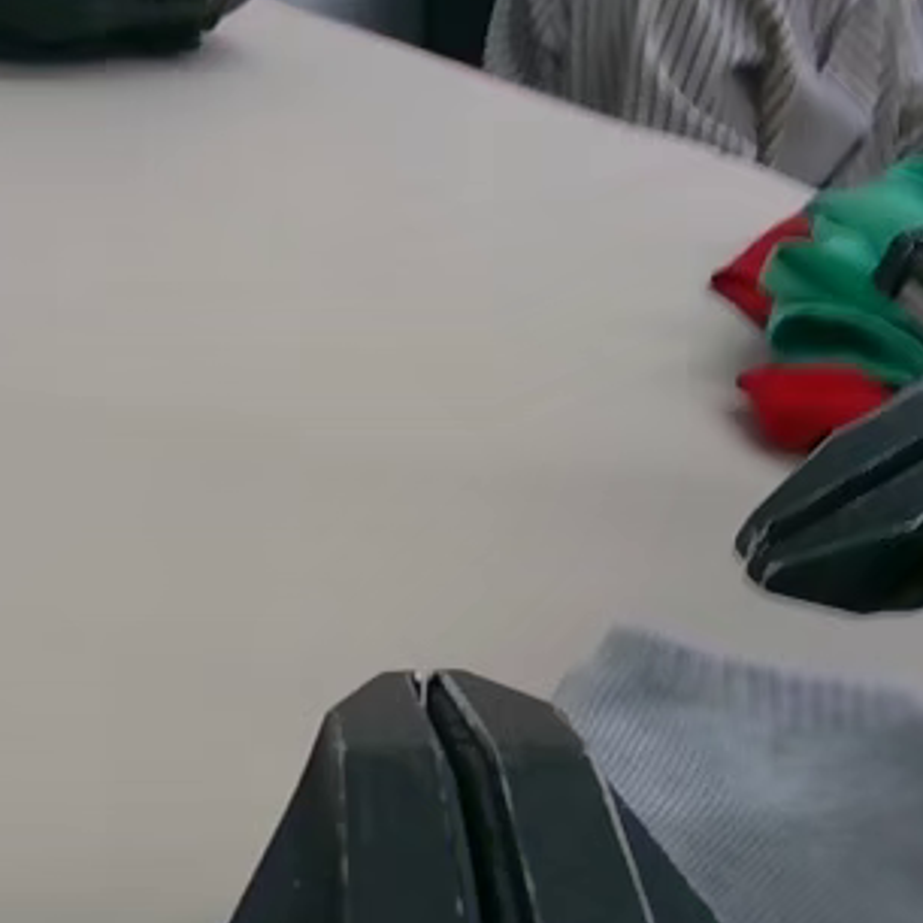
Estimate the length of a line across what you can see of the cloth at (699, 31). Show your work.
Actual span ≈ 32.2 cm
Edge pixels: (491, 31), (918, 31)
Span in the image = 918 - 491 = 427 px
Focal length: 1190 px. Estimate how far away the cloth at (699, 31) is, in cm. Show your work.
Distance from the camera = focal length · actual span / span in the image = 1190 · 32.2 / 427 = 89.7 cm
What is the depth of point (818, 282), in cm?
37.4
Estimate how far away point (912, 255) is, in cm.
19.9
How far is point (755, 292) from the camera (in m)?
0.434
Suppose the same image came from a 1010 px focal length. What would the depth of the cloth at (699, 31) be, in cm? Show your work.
Distance from the camera = focal length · actual span / span in the image = 1010 · 32.2 / 427 = 76.2 cm
